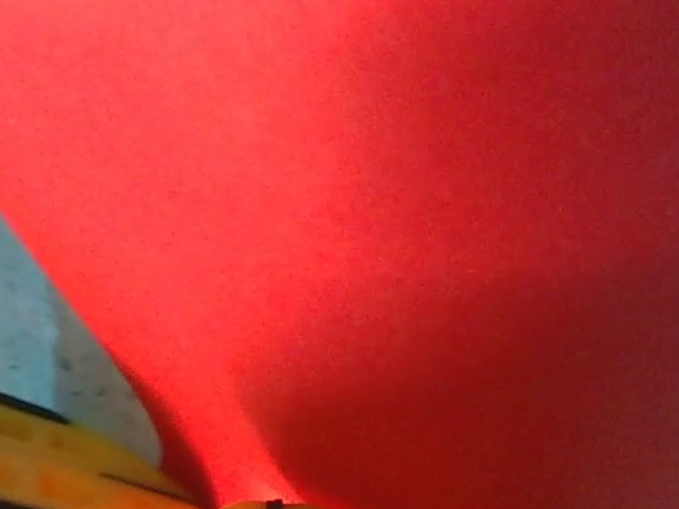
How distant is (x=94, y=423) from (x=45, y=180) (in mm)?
53

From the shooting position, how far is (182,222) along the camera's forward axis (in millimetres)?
112

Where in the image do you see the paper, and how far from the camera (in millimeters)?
(398, 188), 90 millimeters

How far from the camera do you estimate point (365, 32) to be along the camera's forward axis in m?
0.089

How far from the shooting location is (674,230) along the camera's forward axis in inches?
2.91

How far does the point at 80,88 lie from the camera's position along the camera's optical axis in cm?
11.9

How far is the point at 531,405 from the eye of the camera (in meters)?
0.085

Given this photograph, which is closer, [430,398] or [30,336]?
[430,398]

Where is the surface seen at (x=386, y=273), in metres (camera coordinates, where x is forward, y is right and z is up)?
(0.093, 0.006, -0.003)

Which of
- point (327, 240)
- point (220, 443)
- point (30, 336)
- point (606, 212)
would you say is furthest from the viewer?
point (30, 336)

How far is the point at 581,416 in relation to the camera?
8.2 centimetres

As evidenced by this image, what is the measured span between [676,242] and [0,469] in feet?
0.327

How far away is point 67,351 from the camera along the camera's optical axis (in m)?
0.137

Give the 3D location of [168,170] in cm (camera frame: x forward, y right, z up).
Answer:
(11.2, -3.0, 1.5)

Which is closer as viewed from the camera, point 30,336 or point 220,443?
point 220,443

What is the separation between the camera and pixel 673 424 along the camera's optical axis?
0.077 m
